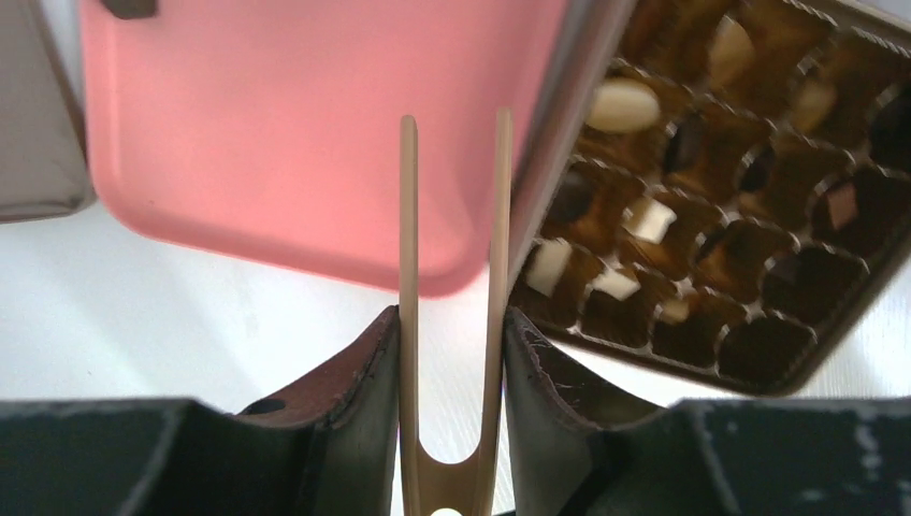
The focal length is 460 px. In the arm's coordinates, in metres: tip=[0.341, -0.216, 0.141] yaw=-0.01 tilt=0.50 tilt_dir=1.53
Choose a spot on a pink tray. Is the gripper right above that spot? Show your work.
Pink tray: pixel (251, 96)
Spot straight below the gripper: (450, 208)
Offset right in the image: about -0.105 m
Offset up in the image: about 0.062 m
Image right, in the arm's axes = (cos(yaw), sin(yaw)) = (cos(-0.01), sin(-0.01)) = (1.000, -0.010)
Image up, in the arm's axes = (-sin(yaw), cos(yaw)) = (0.010, 1.000)
Move = offset right * image right + offset up * image up = -0.105 * (1.000, -0.010) + 0.062 * (0.010, 1.000) = (-0.104, 0.063) m
Target = tip + move = (0.341, -0.216) + (-0.104, 0.063) = (0.237, -0.153) m
Length of the move = sqrt((-0.104)^2 + 0.063^2) = 0.122 m
Lined up (within 0.02 m)? 0.122 >= 0.02, so no
